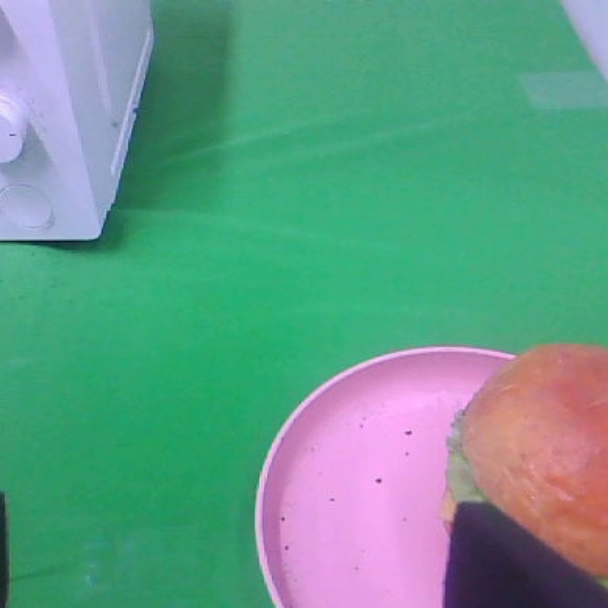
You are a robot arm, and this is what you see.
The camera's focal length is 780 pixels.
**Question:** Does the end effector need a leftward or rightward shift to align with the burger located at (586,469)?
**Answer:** Right

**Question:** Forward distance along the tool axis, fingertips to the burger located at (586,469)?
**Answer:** 16.8 cm

